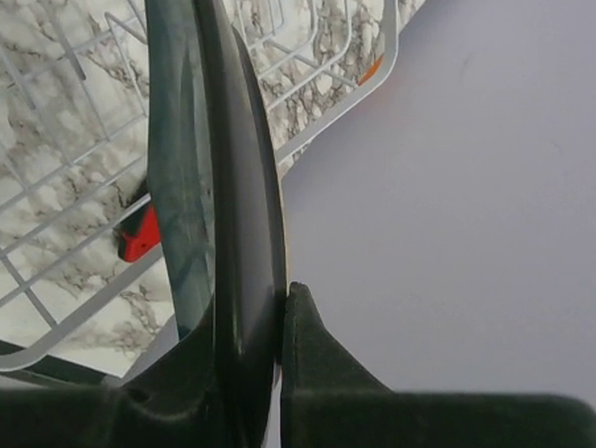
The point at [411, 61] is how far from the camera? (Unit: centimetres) Approximately 56.8 centimetres.
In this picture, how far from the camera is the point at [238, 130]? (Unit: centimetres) Depth: 11.4 centimetres.
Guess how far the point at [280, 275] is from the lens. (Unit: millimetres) Maybe 128 millimetres.
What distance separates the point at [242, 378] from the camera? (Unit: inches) I'd estimate 3.3 inches.
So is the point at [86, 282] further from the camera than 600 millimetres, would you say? no
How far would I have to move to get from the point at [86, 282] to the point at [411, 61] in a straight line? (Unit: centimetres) 40.2 centimetres or so.
